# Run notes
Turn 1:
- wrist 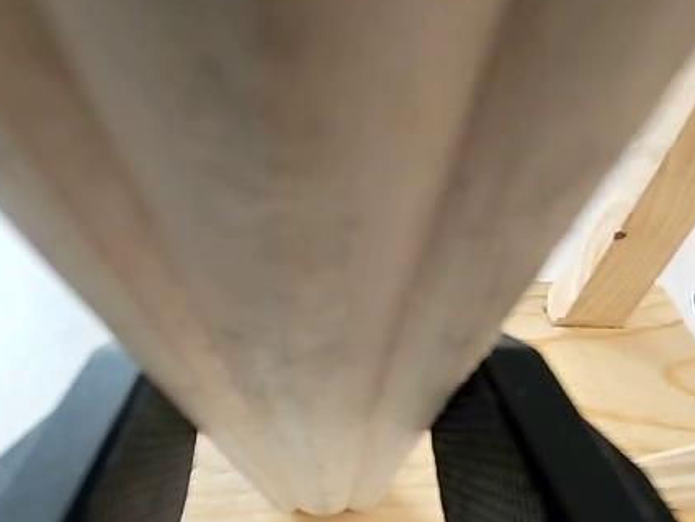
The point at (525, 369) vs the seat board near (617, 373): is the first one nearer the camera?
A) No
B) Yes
B
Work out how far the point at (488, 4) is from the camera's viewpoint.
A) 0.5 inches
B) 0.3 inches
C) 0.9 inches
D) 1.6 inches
D
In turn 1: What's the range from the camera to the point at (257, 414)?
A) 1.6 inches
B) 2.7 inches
B
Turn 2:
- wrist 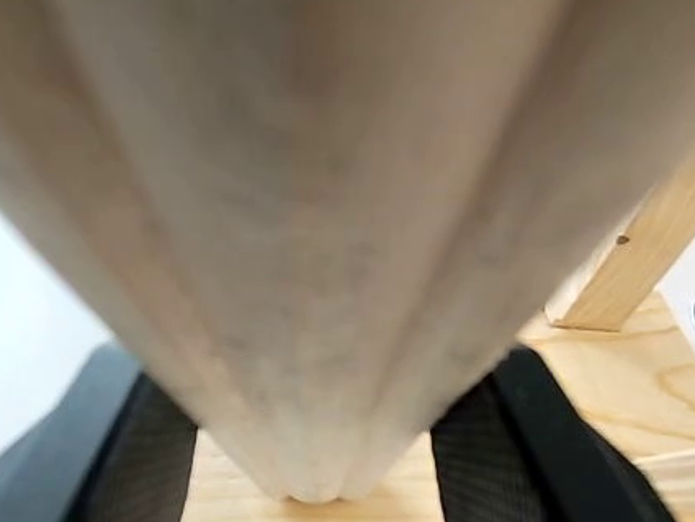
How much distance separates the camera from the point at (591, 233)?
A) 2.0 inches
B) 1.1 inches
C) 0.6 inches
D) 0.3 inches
A
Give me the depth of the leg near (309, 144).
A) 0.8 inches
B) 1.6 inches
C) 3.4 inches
B
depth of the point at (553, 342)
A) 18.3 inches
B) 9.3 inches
B
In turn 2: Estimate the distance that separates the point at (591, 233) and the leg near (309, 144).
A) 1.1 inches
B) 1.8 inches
A
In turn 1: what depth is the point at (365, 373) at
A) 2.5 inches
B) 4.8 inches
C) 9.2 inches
A
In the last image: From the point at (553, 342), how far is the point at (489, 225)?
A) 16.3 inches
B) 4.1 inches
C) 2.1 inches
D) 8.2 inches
D
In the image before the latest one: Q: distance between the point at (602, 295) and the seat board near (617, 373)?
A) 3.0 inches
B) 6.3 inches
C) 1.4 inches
C
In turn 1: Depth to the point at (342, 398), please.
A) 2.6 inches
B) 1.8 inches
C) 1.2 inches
A
